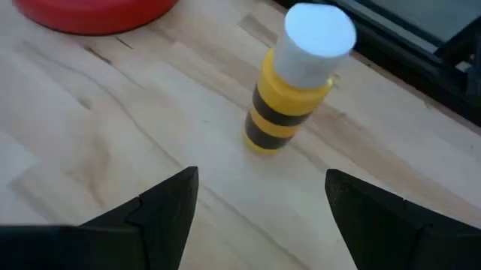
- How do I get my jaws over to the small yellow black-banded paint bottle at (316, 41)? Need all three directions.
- Right 1.6cm, then up 5.7cm, then back 0.4cm.
